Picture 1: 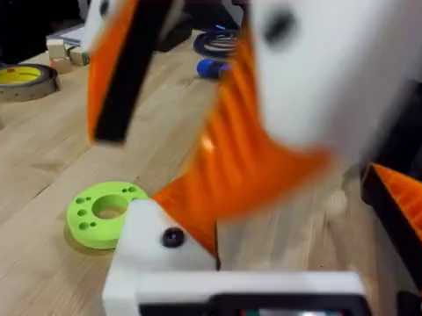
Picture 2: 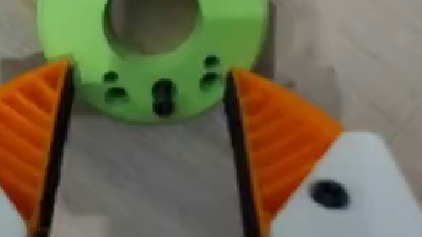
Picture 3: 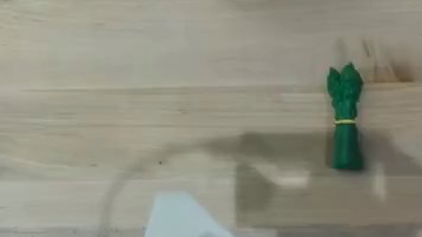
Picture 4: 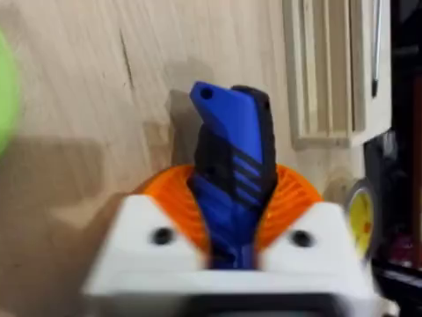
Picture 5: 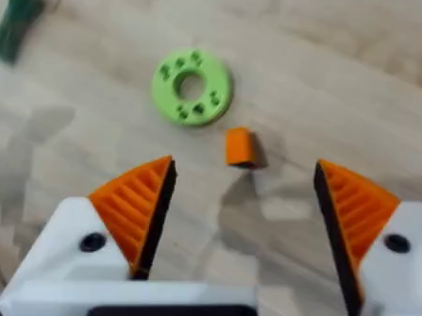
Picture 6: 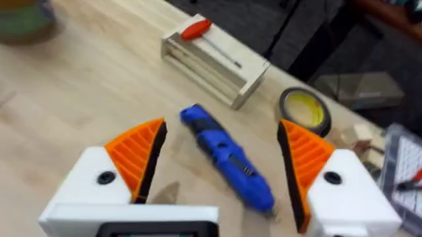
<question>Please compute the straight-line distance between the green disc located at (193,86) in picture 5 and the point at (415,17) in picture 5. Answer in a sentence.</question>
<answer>The actual distance between the green disc located at (193,86) in picture 5 and the point at (415,17) in picture 5 is close to 25.4 cm.</answer>
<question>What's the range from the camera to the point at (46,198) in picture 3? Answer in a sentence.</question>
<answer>Seen from the camera, the point at (46,198) in picture 3 lies at a depth of 44.9 cm.</answer>
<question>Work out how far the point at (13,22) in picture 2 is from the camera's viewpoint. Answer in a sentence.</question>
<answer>The distance between the camera and the point at (13,22) in picture 2 comes out to 20.4 cm.</answer>
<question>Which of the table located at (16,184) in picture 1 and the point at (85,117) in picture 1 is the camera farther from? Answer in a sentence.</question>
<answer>Checking the table located at (16,184) in picture 1 against the point at (85,117) in picture 1, the farther from the camera turns out to be the point at (85,117) in picture 1.</answer>
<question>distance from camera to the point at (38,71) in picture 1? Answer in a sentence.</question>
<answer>Along the camera's viewing axis, the point at (38,71) in picture 1 is 60.3 cm out.</answer>
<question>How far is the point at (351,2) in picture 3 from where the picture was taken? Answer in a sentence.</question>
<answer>The range from the camera to the point at (351,2) in picture 3 is 41.8 cm.</answer>
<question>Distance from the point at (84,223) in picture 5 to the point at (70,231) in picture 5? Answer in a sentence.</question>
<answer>The distance separating the point at (70,231) in picture 5 and the point at (84,223) in picture 5 is roughly 0.7 cm.</answer>
